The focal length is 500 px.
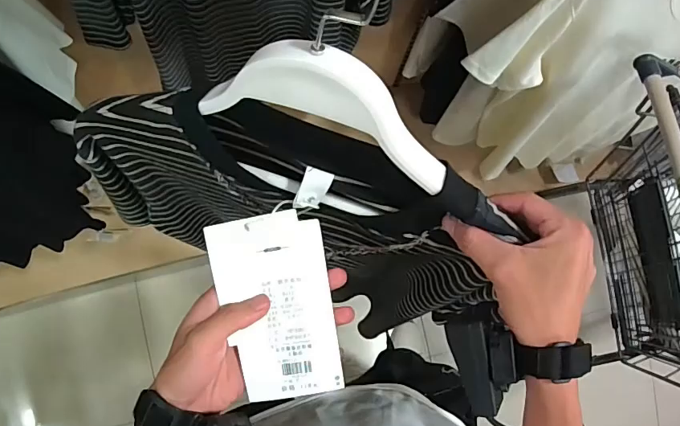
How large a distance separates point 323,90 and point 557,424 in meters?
0.260

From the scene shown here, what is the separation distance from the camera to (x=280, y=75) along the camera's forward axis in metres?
0.280

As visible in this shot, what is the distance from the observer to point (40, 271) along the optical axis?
1.163 metres

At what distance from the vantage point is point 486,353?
0.996 feet

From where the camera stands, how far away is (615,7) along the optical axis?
1.734 feet

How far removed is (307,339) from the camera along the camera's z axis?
0.354 meters

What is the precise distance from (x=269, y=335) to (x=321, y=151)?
13.8 cm

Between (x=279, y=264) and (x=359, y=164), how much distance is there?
0.303 ft

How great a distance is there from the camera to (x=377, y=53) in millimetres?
1226

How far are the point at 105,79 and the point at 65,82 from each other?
262mm

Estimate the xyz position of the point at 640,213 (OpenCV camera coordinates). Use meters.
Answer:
(0.584, -0.022, 0.840)

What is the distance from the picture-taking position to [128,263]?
4.028ft

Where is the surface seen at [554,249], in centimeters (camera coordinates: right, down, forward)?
(13.6, 2.0, 29.3)

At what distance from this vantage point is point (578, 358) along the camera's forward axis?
284 millimetres

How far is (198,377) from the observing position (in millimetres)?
322

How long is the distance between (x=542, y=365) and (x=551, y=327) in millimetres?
25

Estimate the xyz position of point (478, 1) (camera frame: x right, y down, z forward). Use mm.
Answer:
(206, -331, 690)
